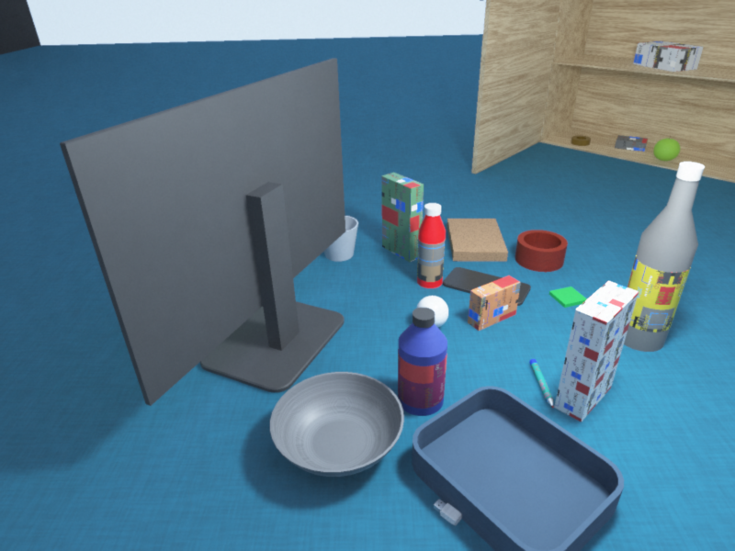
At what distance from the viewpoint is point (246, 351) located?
0.854m

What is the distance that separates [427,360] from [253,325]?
1.200 ft

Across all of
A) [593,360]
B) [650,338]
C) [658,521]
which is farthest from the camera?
[650,338]

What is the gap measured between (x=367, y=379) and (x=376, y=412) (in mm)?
47

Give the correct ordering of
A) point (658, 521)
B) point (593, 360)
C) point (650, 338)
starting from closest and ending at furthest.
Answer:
point (658, 521) < point (593, 360) < point (650, 338)

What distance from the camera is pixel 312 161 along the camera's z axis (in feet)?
2.868

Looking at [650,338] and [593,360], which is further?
[650,338]

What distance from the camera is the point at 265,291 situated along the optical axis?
801 mm

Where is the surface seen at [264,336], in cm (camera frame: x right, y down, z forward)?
(-17.7, 10.5, 88.7)

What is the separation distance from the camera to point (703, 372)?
31.46 inches

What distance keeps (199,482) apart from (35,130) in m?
2.087

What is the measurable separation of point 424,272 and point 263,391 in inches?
15.60

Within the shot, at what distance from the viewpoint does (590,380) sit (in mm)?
680

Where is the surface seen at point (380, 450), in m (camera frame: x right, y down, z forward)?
(0.017, 0.224, 0.664)

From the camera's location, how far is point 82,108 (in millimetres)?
2483

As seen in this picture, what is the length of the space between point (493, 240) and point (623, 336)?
0.467 meters

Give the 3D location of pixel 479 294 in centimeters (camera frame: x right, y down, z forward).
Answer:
(18.9, 3.2, 87.5)

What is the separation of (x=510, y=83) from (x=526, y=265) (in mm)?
734

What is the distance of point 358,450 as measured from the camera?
680mm

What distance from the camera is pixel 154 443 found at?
70.4 cm

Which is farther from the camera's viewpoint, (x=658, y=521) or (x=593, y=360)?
(x=593, y=360)

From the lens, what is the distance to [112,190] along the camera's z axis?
0.526 meters
